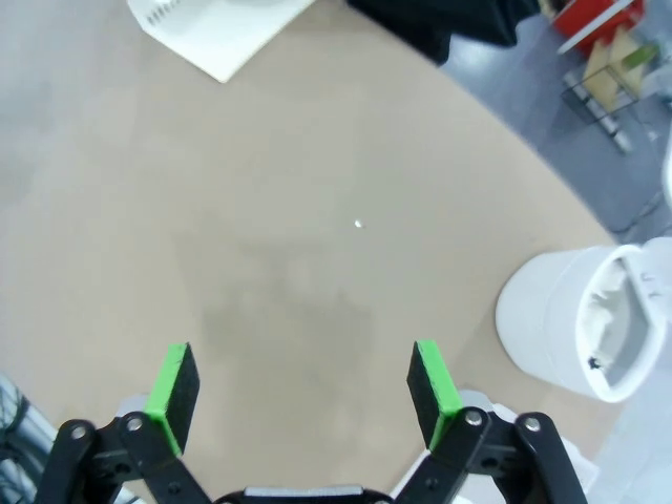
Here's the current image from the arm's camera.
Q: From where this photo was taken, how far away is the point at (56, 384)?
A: Close to 12.9 inches.
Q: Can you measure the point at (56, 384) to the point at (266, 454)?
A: Around 9.7 inches, point to point.
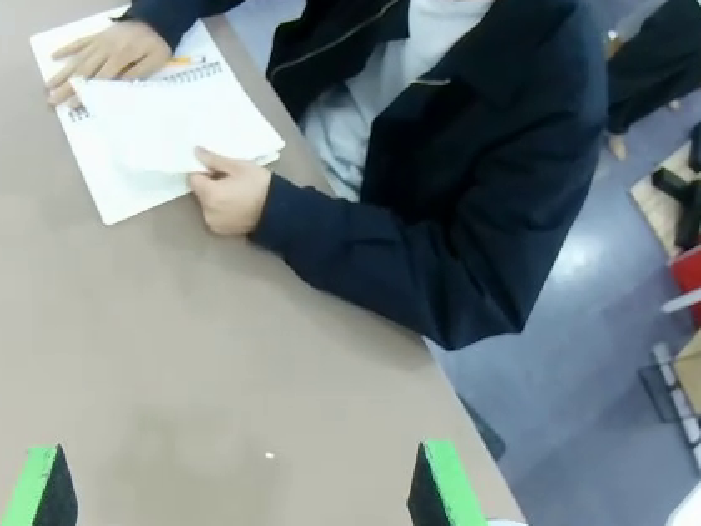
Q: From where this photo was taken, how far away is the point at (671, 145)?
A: Close to 91.3 inches.
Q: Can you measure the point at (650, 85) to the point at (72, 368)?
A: Around 70.2 inches, point to point.
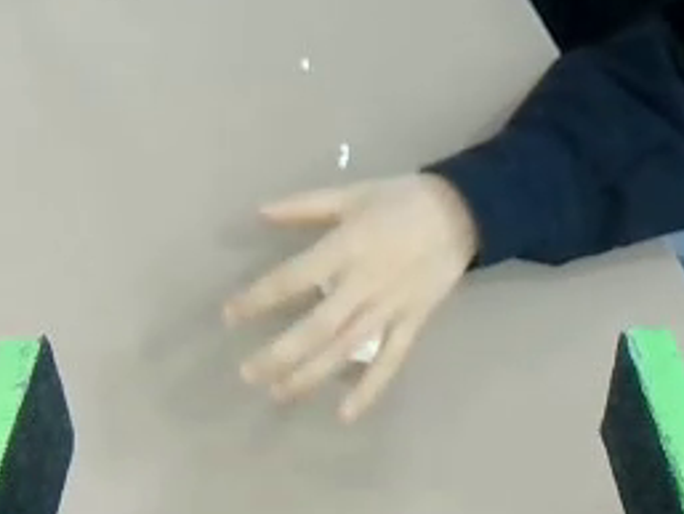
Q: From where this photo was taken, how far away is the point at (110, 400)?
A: Close to 22.7 inches.
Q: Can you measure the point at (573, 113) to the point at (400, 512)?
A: Around 10.5 inches, point to point.
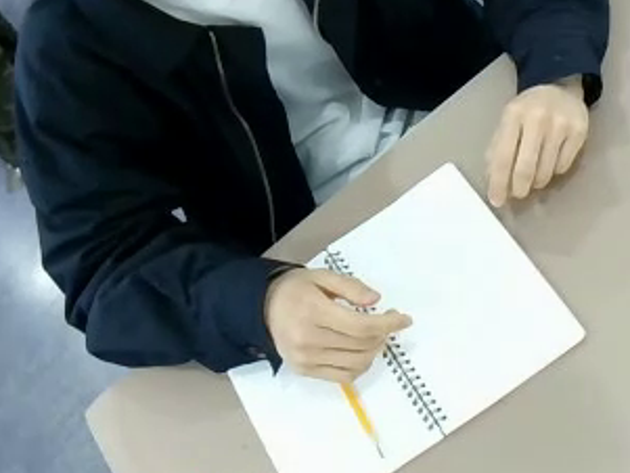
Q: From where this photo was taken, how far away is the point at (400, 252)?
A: Close to 26.6 inches.
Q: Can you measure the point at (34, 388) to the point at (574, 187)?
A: Around 65.8 inches, point to point.
